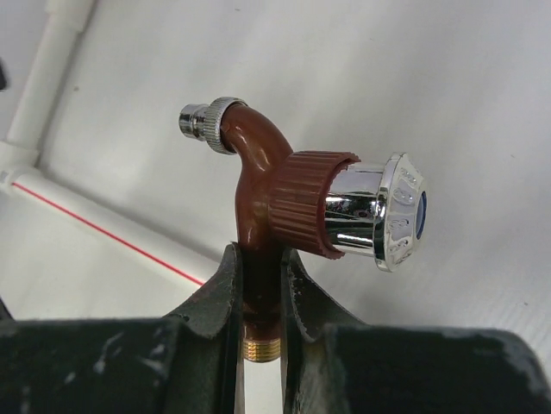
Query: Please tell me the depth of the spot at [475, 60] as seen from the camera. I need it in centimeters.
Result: around 18.9 centimeters
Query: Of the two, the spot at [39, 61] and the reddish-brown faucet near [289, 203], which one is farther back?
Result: the spot at [39, 61]
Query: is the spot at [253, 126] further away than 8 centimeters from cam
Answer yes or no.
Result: yes
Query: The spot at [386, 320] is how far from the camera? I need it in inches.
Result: around 7.4 inches
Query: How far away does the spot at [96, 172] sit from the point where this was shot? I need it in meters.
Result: around 0.305 meters
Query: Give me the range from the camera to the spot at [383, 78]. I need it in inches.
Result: around 8.2 inches
